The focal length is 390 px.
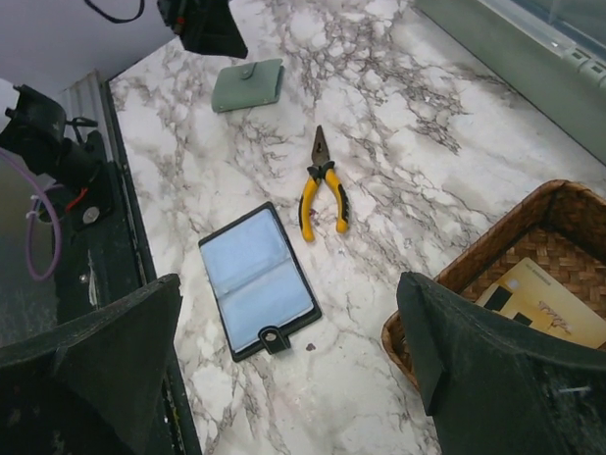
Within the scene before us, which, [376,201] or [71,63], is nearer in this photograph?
[376,201]

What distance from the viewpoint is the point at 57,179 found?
0.57 metres

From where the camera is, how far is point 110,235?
0.54m

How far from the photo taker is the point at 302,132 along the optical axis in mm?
508

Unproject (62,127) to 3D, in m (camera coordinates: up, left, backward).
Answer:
(0.137, 0.332, -0.528)

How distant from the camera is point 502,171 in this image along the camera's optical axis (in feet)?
1.28

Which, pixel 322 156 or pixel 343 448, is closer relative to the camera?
pixel 343 448

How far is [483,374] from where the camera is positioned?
0.272 feet

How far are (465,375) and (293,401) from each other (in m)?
0.29

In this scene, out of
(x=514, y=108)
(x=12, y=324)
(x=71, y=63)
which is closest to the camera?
(x=514, y=108)

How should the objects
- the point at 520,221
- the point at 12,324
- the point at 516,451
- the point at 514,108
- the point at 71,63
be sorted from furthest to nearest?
the point at 71,63 → the point at 12,324 → the point at 514,108 → the point at 520,221 → the point at 516,451

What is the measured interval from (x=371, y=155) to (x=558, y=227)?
0.21m

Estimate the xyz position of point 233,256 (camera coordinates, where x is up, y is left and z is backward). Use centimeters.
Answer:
(-3.3, 7.9, -44.3)

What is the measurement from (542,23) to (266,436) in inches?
17.01

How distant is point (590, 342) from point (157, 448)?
1.324ft

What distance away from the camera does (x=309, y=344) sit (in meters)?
0.38

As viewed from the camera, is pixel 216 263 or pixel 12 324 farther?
pixel 12 324

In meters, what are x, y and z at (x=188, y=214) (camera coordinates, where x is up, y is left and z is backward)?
(0.017, 0.151, -0.511)

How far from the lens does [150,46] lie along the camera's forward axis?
0.79 metres

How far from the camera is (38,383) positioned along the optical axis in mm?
72

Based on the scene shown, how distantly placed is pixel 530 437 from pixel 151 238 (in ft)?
1.67

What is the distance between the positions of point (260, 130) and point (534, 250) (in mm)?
366

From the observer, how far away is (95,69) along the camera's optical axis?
780 millimetres
